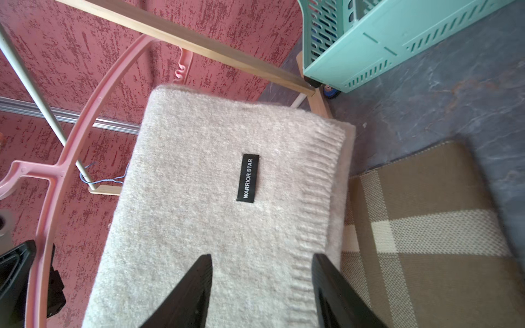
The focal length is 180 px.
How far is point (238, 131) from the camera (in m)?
0.210
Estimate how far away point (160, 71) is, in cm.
55.1
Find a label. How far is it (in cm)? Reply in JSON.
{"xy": [250, 160], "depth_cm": 20.4}
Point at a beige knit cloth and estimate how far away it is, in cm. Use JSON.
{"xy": [179, 217], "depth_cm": 19.2}
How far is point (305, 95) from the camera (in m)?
0.359
